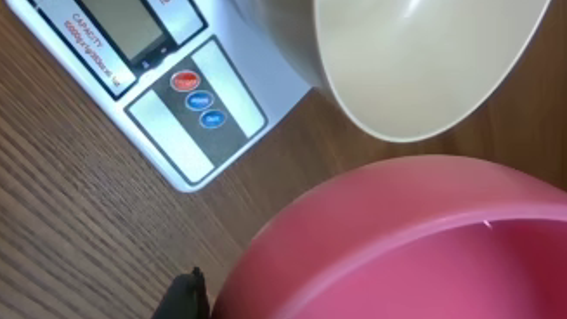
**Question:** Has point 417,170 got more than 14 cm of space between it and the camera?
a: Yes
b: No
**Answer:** b: No

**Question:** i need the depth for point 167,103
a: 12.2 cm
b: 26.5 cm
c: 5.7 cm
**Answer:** b: 26.5 cm

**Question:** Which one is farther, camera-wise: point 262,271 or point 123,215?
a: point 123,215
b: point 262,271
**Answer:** a: point 123,215

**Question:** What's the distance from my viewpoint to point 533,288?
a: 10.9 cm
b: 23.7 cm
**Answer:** a: 10.9 cm

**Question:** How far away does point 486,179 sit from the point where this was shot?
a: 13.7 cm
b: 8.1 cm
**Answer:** b: 8.1 cm

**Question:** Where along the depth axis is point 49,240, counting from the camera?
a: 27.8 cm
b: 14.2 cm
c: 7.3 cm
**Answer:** a: 27.8 cm

